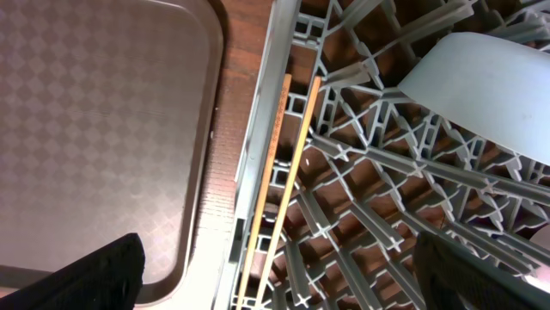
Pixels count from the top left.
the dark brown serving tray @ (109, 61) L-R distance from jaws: left: 5.8 in
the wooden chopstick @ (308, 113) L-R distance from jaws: right: 1.2 in
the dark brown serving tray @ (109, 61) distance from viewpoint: 9.8 in
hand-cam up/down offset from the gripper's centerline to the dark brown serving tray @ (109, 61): up: 1.7 in
